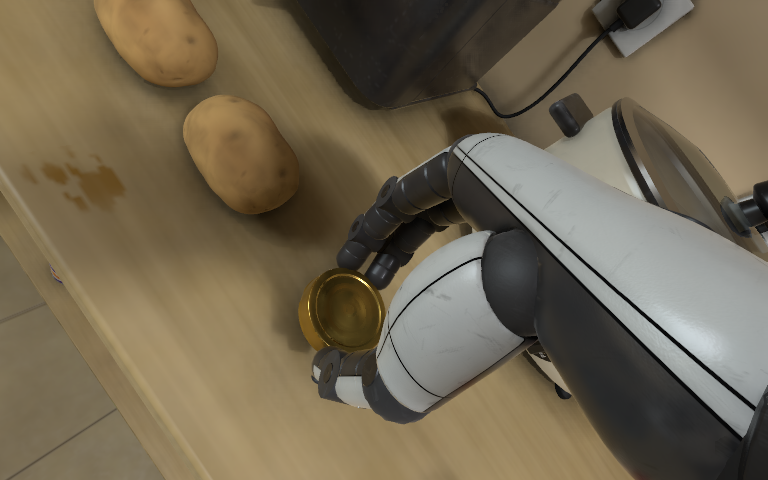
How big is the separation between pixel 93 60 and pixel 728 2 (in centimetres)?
66.5

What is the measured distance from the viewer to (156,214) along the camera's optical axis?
0.755ft

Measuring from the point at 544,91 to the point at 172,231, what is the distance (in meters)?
0.587

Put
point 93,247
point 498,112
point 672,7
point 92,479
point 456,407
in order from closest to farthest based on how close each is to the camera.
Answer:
1. point 93,247
2. point 456,407
3. point 672,7
4. point 498,112
5. point 92,479

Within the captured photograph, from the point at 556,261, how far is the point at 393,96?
32.0cm

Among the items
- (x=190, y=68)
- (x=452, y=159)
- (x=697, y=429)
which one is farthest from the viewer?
(x=190, y=68)

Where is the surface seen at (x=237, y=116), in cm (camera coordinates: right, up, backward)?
(-9.7, 8.2, -23.8)

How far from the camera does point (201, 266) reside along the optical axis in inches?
9.18

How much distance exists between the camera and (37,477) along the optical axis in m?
0.732

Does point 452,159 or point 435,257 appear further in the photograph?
point 452,159

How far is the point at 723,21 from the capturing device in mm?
445

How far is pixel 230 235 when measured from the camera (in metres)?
0.253

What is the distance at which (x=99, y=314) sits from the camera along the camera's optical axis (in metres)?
0.193

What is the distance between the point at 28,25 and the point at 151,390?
0.804ft

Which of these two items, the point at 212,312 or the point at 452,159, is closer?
the point at 452,159

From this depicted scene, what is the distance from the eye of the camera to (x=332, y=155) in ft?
1.131

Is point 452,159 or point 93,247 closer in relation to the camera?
point 452,159

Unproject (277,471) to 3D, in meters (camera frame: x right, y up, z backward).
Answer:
(-0.062, -0.136, -0.211)

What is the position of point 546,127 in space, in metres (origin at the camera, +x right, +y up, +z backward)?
(0.275, 0.190, -0.611)

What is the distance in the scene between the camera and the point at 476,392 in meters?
0.328

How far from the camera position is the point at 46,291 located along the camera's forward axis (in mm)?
704

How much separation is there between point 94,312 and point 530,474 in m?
0.360

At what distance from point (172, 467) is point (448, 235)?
2.396 feet
